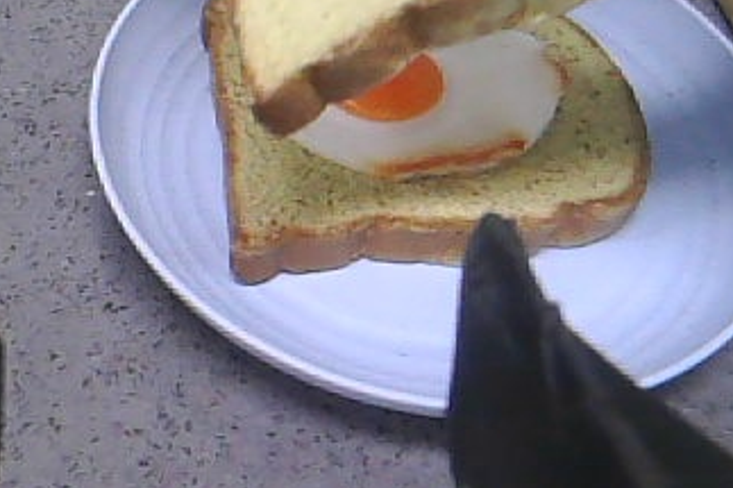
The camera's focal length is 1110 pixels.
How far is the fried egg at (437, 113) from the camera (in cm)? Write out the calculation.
Real size: about 9.1 cm
Endpoints: (310, 148), (564, 79)
Size in pixels = sqrt((564 - 310)^2 + (148 - 79)^2) = 263 px
Distance = focal length * real size / size in pixels = 1110 * 9.1 / 263 = 38.4 cm
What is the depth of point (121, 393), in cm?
31.8
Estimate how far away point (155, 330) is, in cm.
33.4
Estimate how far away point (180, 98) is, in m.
0.39
